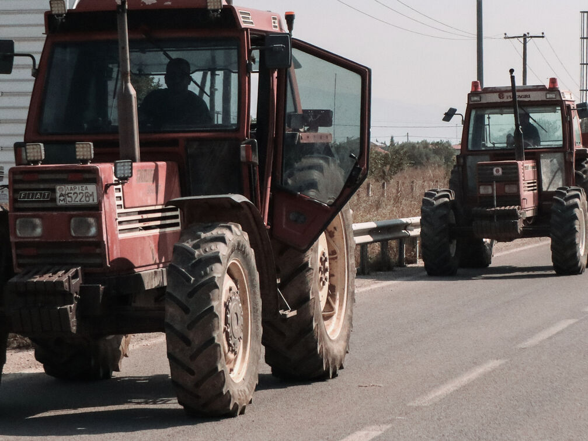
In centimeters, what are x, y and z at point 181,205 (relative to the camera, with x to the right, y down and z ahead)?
(-69, -9, 674)

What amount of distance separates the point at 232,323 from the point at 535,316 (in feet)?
18.0

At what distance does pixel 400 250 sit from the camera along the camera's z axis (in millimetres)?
17144

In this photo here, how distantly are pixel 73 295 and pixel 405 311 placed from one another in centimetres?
621

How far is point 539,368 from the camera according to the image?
8.35m

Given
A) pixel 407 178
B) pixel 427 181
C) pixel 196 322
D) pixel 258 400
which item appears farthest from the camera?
pixel 407 178

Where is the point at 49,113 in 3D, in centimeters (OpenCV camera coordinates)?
(-168, -74, 757)

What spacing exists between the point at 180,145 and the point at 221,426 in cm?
197

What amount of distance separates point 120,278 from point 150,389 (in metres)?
1.61

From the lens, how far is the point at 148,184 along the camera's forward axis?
22.4ft

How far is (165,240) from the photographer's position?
6964mm

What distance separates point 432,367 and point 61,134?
331cm

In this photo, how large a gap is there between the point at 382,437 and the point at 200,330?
1.19 meters

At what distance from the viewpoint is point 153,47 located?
7558mm

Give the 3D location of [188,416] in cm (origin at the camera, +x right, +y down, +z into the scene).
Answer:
(-64, 119, 670)

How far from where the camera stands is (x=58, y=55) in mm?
7646

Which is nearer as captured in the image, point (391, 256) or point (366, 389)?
point (366, 389)

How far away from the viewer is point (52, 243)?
646 centimetres

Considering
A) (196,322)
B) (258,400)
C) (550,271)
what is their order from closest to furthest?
(196,322) < (258,400) < (550,271)

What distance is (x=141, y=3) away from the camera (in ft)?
24.8

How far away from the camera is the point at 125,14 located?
6805 mm

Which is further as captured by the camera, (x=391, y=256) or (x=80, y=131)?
(x=391, y=256)

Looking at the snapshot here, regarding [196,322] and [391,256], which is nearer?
[196,322]
